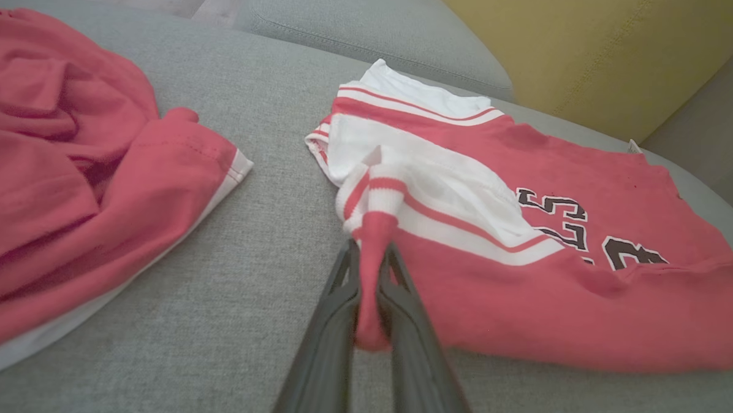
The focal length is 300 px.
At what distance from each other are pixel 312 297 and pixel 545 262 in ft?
0.40

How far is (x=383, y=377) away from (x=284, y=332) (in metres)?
0.05

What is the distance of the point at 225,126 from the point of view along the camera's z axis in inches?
7.60

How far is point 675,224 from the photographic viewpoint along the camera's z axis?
274mm

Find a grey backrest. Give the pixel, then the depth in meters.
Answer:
[374,30], 0.525 meters

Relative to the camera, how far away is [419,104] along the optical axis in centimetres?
26.7

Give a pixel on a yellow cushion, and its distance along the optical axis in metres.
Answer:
[588,49], 0.543 metres

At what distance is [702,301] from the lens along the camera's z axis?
0.20 metres

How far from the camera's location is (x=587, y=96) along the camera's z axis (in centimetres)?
57.6

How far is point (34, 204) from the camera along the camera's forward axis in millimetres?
93

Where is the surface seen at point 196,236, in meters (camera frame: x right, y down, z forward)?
(-0.079, 0.014, 0.138)

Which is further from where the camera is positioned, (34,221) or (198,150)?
(198,150)

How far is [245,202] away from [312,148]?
0.200ft

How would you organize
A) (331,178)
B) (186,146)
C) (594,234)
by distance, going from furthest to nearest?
1. (594,234)
2. (331,178)
3. (186,146)

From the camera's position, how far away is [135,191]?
11.5 centimetres

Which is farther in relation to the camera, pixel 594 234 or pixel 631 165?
pixel 631 165

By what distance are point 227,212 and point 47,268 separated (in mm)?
70

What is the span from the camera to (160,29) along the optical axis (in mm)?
276

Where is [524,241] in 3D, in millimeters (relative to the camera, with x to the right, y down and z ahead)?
(87, 19, 164)
